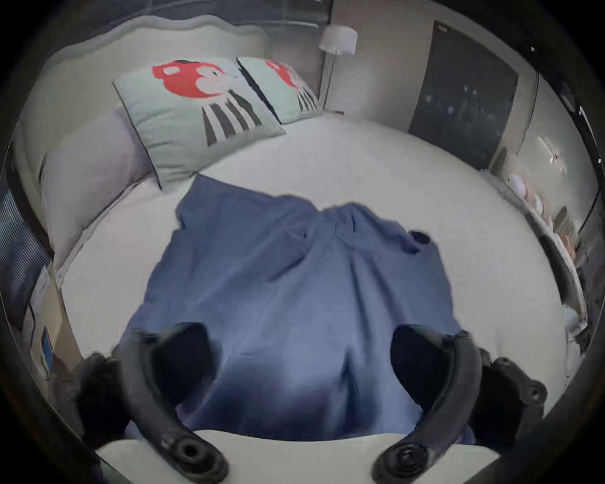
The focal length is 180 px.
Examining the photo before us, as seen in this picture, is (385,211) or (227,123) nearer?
(385,211)

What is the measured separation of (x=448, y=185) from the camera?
438 mm

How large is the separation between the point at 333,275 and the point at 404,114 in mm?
2765

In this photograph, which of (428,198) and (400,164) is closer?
(428,198)

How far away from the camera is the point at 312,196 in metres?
0.290

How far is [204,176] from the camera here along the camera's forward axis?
29.3 centimetres

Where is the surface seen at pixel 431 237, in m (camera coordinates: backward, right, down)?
(-0.257, 0.222, -0.007)

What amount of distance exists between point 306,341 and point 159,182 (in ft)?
1.150

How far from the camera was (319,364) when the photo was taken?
0.118 meters

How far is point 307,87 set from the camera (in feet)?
2.359

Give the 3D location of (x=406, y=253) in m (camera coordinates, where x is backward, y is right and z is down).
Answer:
(-0.219, 0.141, 0.017)

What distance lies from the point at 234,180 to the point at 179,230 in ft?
0.479

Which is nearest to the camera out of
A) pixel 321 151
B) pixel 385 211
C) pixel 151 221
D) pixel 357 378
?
pixel 357 378

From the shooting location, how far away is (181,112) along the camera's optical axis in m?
0.251

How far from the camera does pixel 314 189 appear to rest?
30.4 cm

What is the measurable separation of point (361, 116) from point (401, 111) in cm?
58.1

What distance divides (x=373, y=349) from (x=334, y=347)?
3.4 cm

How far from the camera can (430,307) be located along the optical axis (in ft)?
0.494

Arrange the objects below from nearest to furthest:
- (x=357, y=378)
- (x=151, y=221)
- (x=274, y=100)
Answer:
1. (x=357, y=378)
2. (x=151, y=221)
3. (x=274, y=100)

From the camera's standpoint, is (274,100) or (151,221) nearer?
(151,221)

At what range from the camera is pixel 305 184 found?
1.028 feet

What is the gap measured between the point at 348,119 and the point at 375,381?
1130 millimetres

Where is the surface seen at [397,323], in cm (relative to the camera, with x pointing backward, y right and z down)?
(-14.1, 8.8, 7.7)
